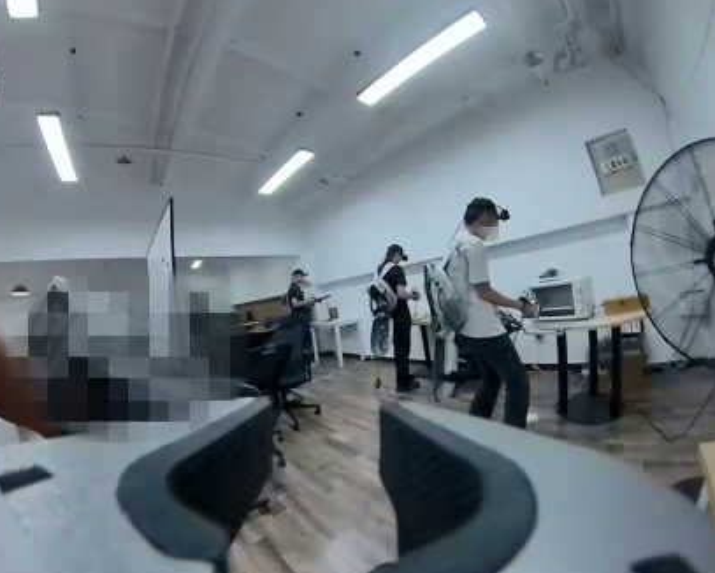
Range to the spot at (482, 97)?
[1] 0.81 m
[2] 1.48 m
[3] 0.45 m
[4] 2.70 m
[4] 2.70 m

What's the camera depth reading for the spot at (190, 132)?
[1] 1.71 m
[2] 2.60 m
[2] 2.60 m

Is the spot at (331, 222) or the spot at (380, 218) the nearer one?
[1] the spot at (331, 222)
[2] the spot at (380, 218)
[2] the spot at (380, 218)

Where along the depth axis is the spot at (411, 218), counting from the camera?
[1] 1.75 m
[2] 3.74 m
[2] 3.74 m

